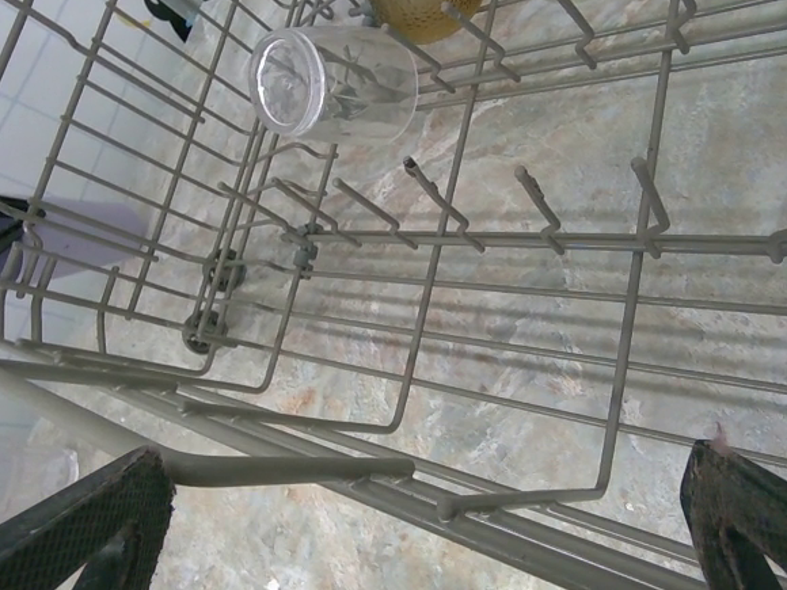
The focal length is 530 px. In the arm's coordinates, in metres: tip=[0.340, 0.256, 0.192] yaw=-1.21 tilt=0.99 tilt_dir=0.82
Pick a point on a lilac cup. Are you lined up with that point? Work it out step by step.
Lilac cup: at (79, 239)
Spot straight below the gripper: (653, 486)
Error right in the image: about -0.310 m
Error up in the image: about 0.155 m
Image right, in the arm's axes = (cos(yaw), sin(yaw)) = (cos(-1.21), sin(-1.21)) = (0.353, -0.936)
Image up, in the arm's axes = (-sin(yaw), cos(yaw)) = (0.936, 0.353)
Move = error right * image right + error up * image up = -0.310 * (0.353, -0.936) + 0.155 * (0.936, 0.353) = (0.036, 0.345) m
Goal = tip + move = (0.340, 0.256) + (0.036, 0.345) = (0.376, 0.601) m
Length of the move = sqrt(0.036^2 + 0.345^2) = 0.347 m
Lined up (within 0.02 m)? 0.347 >= 0.02, so no
